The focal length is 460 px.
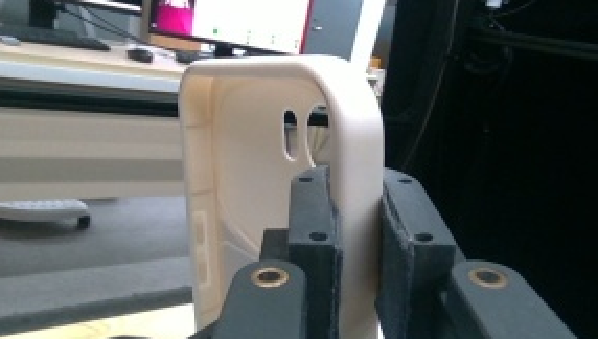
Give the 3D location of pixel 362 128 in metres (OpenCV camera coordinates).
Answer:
(0.013, -0.008, 0.095)

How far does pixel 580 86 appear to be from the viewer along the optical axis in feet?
4.16

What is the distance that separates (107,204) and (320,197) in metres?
2.20

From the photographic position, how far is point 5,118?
1215 mm

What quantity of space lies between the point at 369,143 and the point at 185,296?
1.58m

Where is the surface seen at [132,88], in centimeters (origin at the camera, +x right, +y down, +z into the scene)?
(-48.2, -23.3, 133.1)

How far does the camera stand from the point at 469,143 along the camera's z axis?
1613 millimetres

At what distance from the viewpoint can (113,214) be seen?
2.02 meters

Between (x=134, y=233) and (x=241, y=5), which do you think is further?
(x=134, y=233)

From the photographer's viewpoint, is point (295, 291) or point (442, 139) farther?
point (442, 139)

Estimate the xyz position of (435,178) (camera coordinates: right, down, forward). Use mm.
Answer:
(493, 35, 1619)

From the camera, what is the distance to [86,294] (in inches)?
58.18

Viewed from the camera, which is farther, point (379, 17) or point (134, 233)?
point (379, 17)

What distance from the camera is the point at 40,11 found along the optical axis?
5.096 ft

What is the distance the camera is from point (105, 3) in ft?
5.18

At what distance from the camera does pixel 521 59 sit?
144.1 cm

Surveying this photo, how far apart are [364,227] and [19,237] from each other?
1956mm

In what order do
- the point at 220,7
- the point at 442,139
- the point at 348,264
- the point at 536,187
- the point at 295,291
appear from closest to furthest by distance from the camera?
the point at 295,291
the point at 348,264
the point at 536,187
the point at 442,139
the point at 220,7

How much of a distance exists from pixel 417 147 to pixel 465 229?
0.38 meters

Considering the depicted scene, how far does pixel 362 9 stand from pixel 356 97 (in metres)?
5.73

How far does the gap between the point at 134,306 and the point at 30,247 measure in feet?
1.70

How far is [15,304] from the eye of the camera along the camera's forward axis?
136.7 cm

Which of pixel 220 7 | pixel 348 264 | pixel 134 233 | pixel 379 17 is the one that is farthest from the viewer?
pixel 379 17
